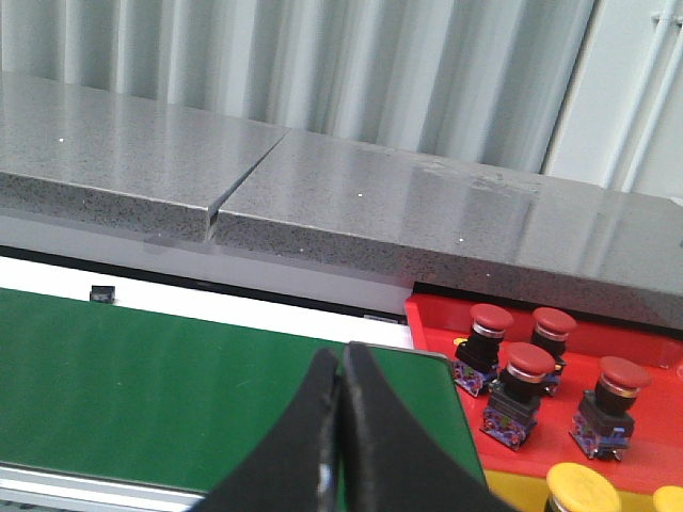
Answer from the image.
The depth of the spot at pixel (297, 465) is 7 centimeters.
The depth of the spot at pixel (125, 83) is 111 centimeters.
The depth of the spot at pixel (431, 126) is 112 centimeters.
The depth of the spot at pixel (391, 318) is 59 centimeters.
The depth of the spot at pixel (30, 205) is 54 centimeters.
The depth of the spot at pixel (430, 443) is 8 centimeters.
